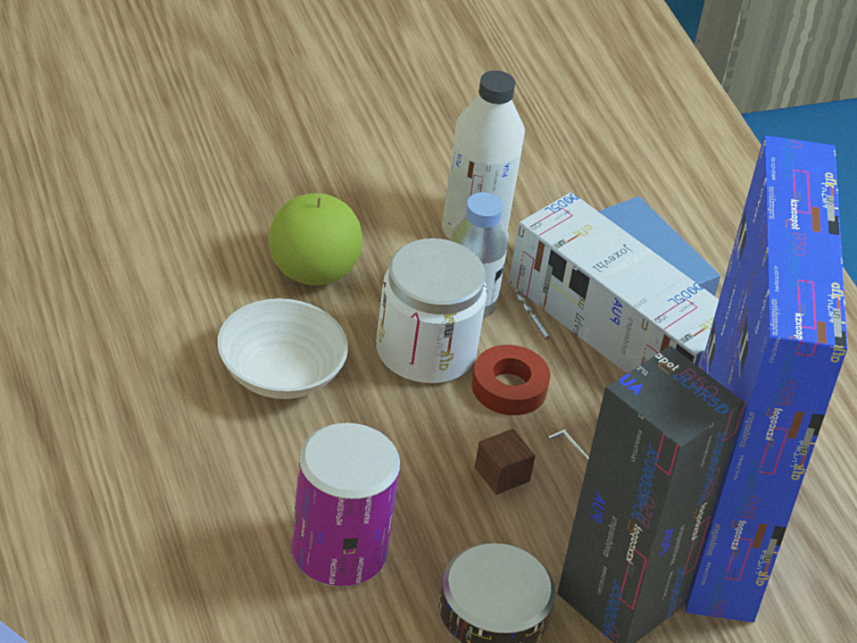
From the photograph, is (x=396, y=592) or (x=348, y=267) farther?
(x=348, y=267)

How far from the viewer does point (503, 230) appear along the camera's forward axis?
1804mm

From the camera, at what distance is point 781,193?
5.068 feet

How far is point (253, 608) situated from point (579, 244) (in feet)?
1.449

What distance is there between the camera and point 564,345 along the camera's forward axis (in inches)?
72.43

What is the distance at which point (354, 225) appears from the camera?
1.830 meters

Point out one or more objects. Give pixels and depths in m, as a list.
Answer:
- bottle (485, 149): 1.837 m
- jar (431, 311): 1.729 m

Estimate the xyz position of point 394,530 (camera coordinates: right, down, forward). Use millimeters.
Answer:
(-27, 162, 1672)

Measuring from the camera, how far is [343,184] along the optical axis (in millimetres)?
1960

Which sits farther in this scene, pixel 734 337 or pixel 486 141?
pixel 486 141

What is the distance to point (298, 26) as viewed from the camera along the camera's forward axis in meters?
2.124

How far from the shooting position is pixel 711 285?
1.885 metres

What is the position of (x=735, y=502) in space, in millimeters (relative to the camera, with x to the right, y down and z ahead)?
(222, 131, 1551)

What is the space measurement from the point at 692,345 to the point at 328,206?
33.1 cm

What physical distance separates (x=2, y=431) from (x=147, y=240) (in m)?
0.255

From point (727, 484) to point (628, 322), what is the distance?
0.280m

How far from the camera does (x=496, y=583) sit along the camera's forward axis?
5.246 feet

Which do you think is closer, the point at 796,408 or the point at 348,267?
the point at 796,408
